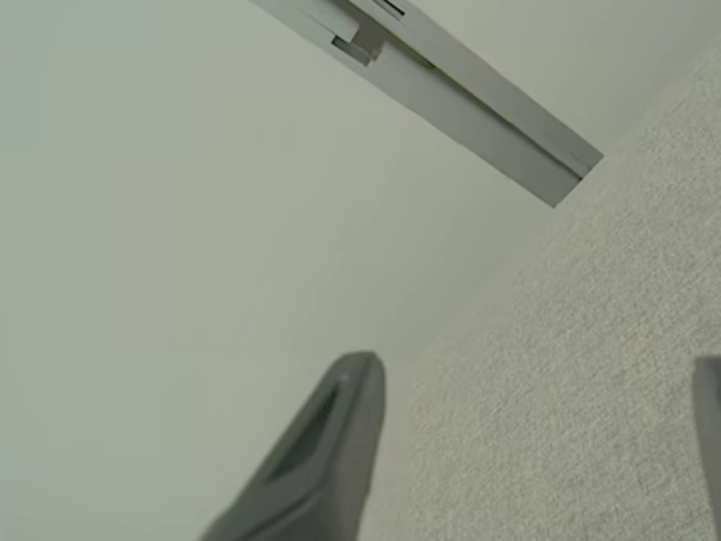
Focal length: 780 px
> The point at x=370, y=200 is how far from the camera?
78.5 centimeters
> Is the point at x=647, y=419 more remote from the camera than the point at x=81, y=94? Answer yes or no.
no
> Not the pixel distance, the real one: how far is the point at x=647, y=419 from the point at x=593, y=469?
2.7 centimeters
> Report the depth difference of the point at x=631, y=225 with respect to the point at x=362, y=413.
23.5 centimeters
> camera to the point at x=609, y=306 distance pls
30.8 centimeters
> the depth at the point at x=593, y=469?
26.2 centimeters
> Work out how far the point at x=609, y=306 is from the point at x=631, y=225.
4.7 centimeters
